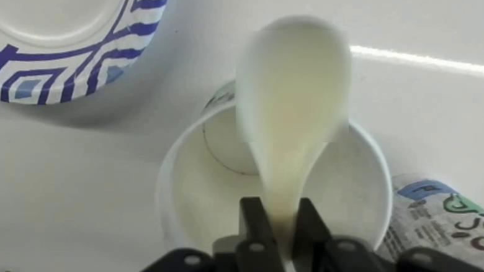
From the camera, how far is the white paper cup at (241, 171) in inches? In this image, the depth of the white paper cup at (241, 171) is roughly 10.8 in.
